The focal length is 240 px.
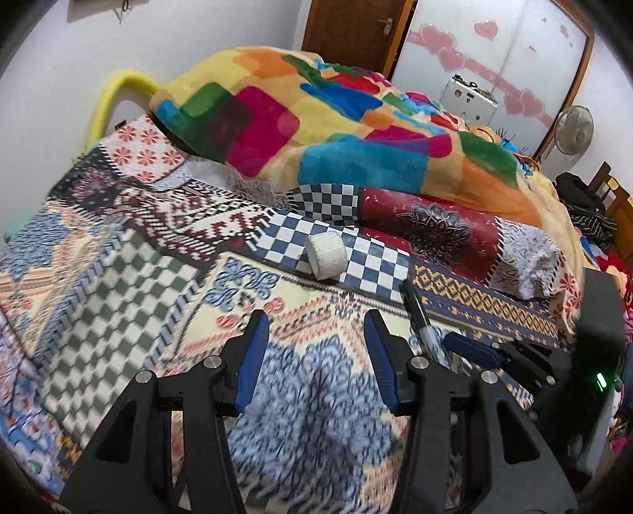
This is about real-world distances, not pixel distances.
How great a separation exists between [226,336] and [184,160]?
15.50 inches

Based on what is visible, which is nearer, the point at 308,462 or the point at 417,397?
the point at 417,397

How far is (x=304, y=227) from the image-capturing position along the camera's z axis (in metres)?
0.240

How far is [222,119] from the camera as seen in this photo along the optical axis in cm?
35.8

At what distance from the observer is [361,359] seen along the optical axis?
170 millimetres

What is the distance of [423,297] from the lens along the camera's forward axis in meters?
0.213

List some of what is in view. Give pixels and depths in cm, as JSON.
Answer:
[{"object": "bed", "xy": [119, 253], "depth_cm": 16.9}]

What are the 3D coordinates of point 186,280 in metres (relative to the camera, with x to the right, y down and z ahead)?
(-0.112, 0.022, 0.187)

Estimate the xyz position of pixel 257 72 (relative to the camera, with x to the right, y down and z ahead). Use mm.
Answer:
(-118, -362, 373)

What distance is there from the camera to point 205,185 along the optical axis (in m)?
0.385

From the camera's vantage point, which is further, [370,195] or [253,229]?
[370,195]

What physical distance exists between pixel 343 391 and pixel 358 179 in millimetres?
254

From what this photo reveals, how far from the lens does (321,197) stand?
1.071 ft

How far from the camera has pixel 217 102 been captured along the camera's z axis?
357 millimetres

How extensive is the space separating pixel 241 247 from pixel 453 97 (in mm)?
1617

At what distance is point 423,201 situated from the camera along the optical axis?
297mm

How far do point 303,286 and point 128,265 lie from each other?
6.57 inches

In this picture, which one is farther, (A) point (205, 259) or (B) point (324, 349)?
(A) point (205, 259)
